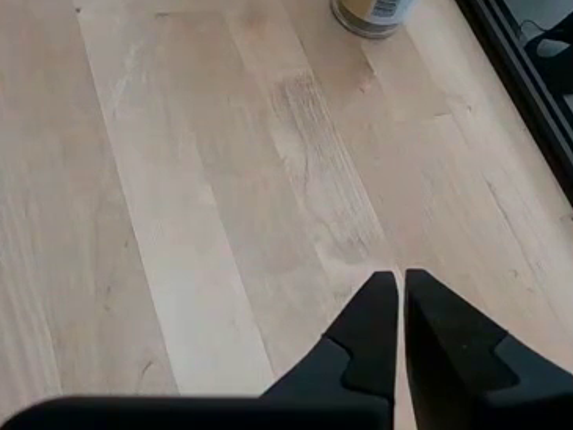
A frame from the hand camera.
1. Could you estimate how far the spot at 478,347 is from the camera, in centimetres? A rough figure will do. Leave out the unit.
7
2. Estimate the camera's range to the spot at 8,335. Measure in centimetres. A rough figure will do. Leave out the unit.
25
3. What's the camera's distance to the spot at 208,25, in centimetres? A rough figure will do. Leave out the unit.
36
4. Tell me the distance between the camera and the spot at 333,24. Measure in centimetres. A rough figure will do. Leave out the unit.
38
5. whether the spot at 85,320 is farther from the viewer than the spot at 452,429
yes
6. How far is the spot at 190,358 from where the picture was taken, in centimetres? A rough figure will do. Leave out the unit.
26
